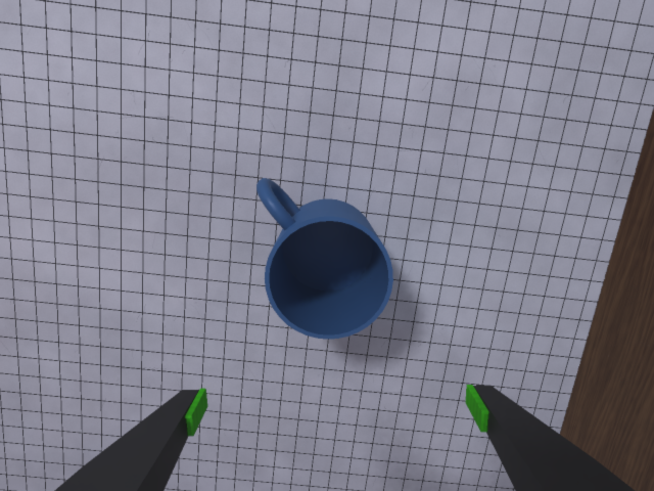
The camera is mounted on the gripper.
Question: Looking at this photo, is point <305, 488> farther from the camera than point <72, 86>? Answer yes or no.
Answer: yes

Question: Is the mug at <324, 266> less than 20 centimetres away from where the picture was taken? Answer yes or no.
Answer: no

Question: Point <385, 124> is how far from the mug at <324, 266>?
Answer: 12.9 centimetres

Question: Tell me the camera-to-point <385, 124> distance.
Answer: 32.8 centimetres

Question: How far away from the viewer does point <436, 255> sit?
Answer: 35.4 centimetres

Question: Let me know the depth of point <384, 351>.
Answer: 37.5 centimetres

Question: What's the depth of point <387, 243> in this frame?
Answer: 35.2 centimetres

